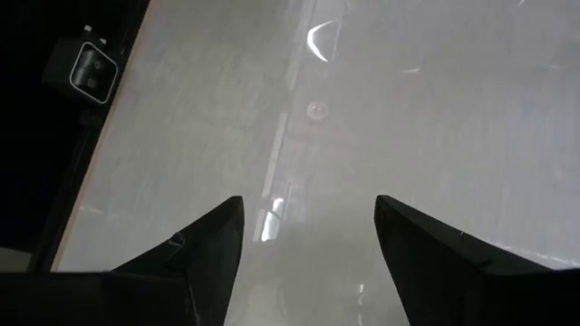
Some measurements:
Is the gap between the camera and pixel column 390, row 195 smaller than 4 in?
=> no
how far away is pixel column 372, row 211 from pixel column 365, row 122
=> 3.2 in
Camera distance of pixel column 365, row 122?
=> 10.9 in
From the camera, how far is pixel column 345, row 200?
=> 10.4 in
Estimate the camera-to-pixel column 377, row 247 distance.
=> 10.0 in
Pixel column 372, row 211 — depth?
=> 10.3 in
